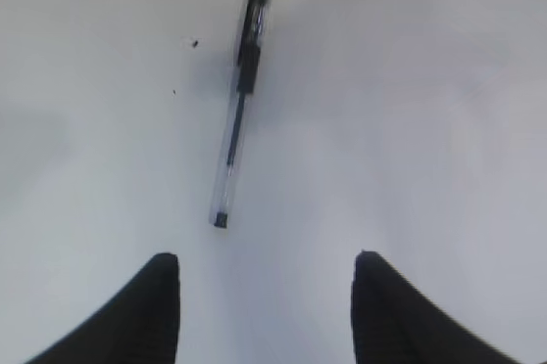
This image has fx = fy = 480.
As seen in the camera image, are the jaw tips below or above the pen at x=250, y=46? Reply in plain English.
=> The jaw tips appear below the pen at x=250, y=46 in the camera image.
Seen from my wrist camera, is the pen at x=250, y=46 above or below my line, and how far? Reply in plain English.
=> Seen from the wrist camera, the pen sits off the gripper axis vertically, at 32 millimetres up.
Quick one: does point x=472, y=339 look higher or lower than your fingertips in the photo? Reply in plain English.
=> In the photo, point x=472, y=339 appears lower than the fingertips.
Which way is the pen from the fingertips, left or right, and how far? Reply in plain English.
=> In the left-right direction, the pen is displaced from the claw by 8 millimetres to the left.
